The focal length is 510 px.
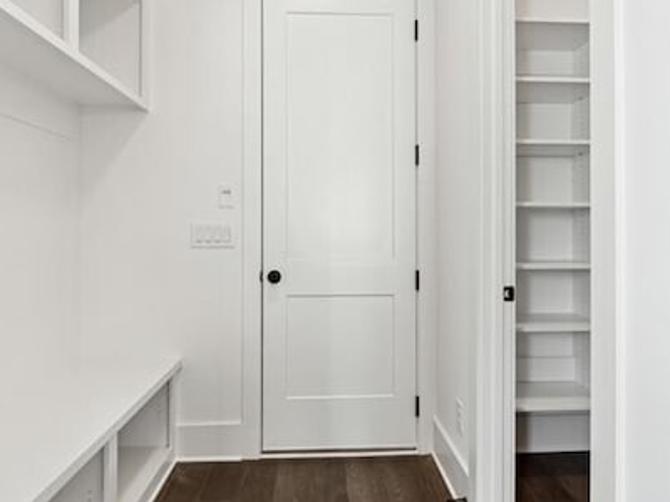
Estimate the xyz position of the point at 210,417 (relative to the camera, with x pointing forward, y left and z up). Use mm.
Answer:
(2592, 627, -838)

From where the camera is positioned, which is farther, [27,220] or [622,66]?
[27,220]

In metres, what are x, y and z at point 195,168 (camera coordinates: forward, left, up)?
(2.57, 0.70, 0.42)

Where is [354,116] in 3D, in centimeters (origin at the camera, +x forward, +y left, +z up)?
(259, -10, 69)

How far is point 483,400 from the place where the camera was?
181 centimetres

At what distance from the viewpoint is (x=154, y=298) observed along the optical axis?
2574 mm

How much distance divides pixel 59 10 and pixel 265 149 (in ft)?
3.59

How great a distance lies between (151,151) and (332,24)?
3.67 feet

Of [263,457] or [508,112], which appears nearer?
[508,112]

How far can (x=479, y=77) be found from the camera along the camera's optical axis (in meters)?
1.80

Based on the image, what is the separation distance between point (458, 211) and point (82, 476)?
1667 millimetres

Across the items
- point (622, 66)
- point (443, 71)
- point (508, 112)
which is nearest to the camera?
point (622, 66)

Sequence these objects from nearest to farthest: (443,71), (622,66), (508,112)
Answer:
1. (622,66)
2. (508,112)
3. (443,71)

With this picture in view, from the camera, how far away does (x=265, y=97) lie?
258cm

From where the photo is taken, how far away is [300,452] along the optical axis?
2.61 m

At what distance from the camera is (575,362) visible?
2.59 meters

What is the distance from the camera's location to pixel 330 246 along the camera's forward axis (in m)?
2.60

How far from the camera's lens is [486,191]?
1.78 m

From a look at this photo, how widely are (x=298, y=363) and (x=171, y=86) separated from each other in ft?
5.06

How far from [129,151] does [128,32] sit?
553 millimetres

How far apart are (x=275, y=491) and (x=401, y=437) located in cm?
72

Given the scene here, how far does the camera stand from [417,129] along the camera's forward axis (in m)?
2.60
